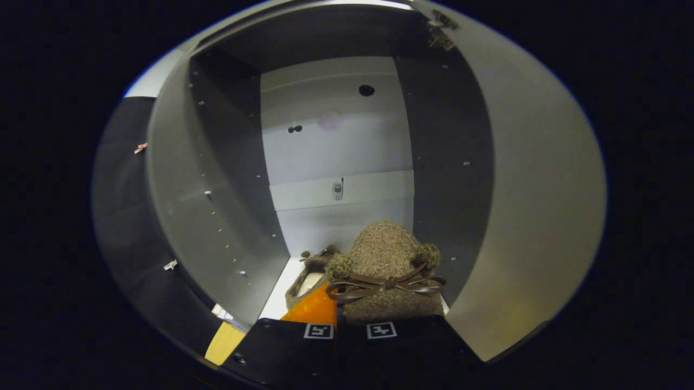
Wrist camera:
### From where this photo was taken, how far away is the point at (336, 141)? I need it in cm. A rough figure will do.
35 cm

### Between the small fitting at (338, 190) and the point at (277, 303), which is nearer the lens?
The point at (277, 303)

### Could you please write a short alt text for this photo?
A fisheye view into a grey and white cabinet, with a fuzzy brown item tied with a ribbon bow near the gripper.

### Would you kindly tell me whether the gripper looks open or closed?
Hard to tell from this view

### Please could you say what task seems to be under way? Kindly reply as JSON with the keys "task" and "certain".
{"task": "handling a fuzzy brown item with a ribbon bow at a cabinet, perhaps putting it in or taking it out", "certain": false}

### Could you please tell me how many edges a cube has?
Twelve edges

